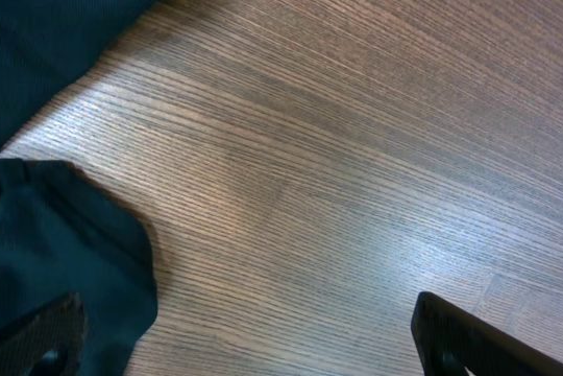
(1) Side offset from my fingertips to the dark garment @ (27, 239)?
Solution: Left 4 in
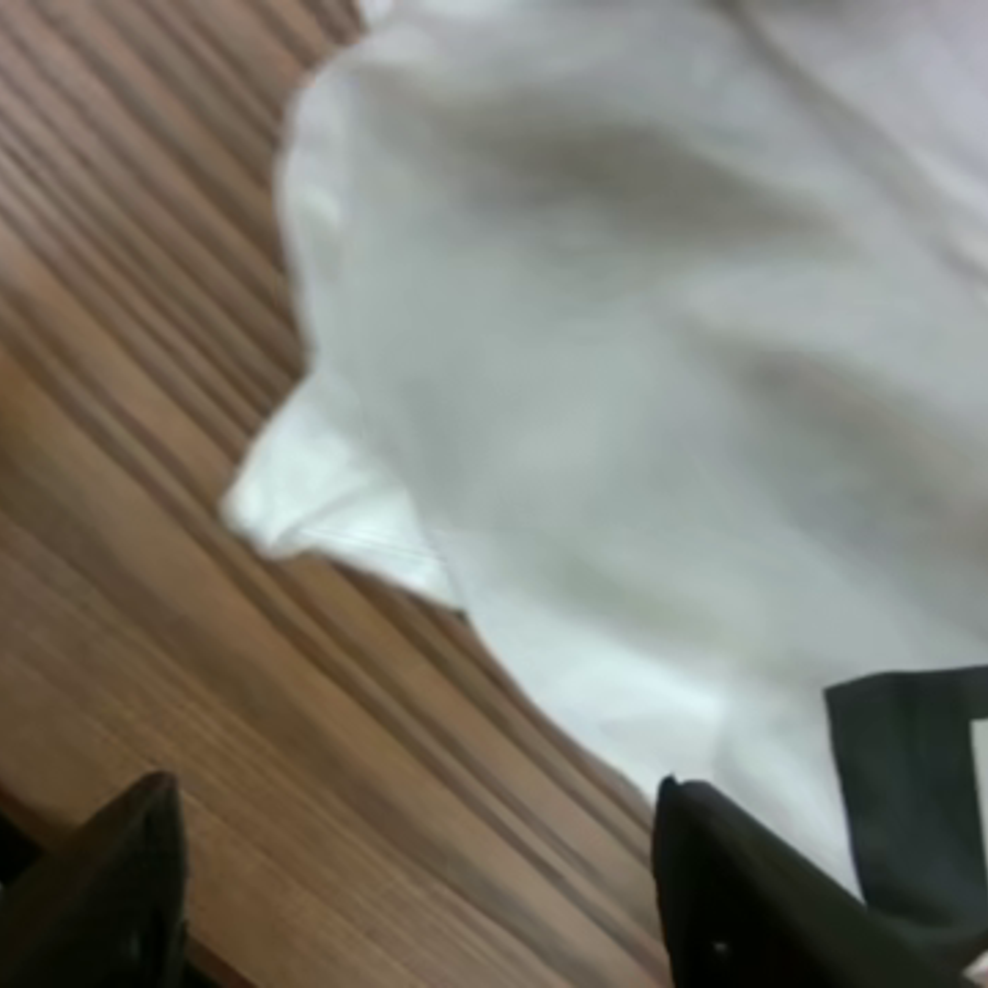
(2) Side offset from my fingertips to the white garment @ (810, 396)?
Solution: Right 3 in
